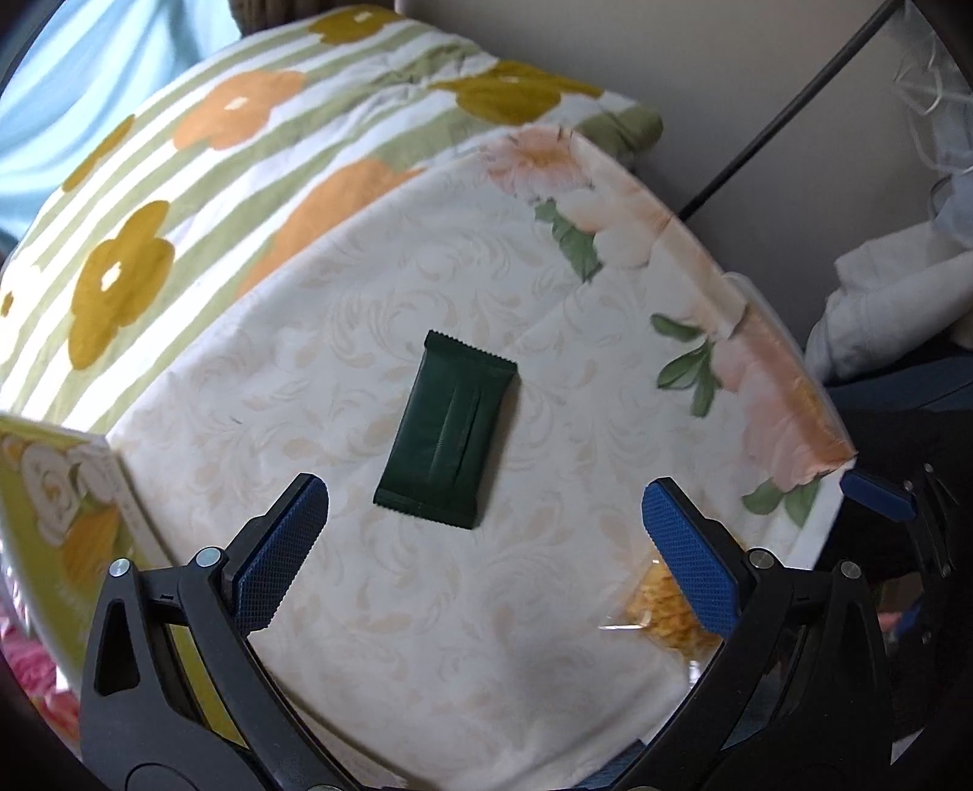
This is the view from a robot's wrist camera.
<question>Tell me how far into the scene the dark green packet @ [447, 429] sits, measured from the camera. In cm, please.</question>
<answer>Roughly 19 cm.</answer>
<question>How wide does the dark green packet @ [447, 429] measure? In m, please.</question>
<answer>Roughly 0.05 m.</answer>
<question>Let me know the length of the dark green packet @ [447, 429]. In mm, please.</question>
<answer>Roughly 96 mm.</answer>
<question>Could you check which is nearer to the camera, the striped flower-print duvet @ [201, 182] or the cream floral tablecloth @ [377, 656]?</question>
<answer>The cream floral tablecloth.</answer>
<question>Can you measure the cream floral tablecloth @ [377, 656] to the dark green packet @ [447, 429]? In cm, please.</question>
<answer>Roughly 13 cm.</answer>
